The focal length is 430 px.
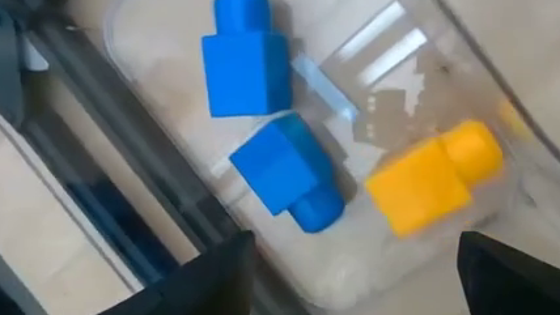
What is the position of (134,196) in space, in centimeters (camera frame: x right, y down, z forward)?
(-9.3, 2.6, 28.1)

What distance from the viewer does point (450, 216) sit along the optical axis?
8.39 inches

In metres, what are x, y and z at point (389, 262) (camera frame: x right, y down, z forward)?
(0.062, 0.059, 0.232)

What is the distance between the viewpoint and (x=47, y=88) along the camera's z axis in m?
0.277

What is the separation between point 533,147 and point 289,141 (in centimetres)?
11.7

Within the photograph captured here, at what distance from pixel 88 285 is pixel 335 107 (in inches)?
9.10

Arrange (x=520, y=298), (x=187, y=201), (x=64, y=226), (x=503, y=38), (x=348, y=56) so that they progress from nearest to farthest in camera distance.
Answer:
(x=520, y=298)
(x=503, y=38)
(x=348, y=56)
(x=187, y=201)
(x=64, y=226)

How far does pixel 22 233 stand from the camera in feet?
1.092

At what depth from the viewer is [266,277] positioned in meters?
0.246

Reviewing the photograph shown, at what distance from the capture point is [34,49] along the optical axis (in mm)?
262

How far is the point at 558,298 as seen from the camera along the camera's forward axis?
6.4cm

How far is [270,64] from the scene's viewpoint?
0.202m

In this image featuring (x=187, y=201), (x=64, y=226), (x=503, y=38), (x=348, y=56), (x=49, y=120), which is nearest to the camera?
(x=503, y=38)

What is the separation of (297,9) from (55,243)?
0.245 m

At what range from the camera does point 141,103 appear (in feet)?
0.877

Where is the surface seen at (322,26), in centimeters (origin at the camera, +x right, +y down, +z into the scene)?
(2.2, -6.6, 21.8)

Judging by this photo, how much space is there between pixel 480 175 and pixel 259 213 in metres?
0.127

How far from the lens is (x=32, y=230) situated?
329mm

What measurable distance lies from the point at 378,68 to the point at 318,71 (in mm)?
31

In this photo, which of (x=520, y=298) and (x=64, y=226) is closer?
(x=520, y=298)

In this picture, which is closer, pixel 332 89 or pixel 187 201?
pixel 332 89

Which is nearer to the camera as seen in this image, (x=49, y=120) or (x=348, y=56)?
(x=348, y=56)

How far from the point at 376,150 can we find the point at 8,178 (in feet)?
0.882
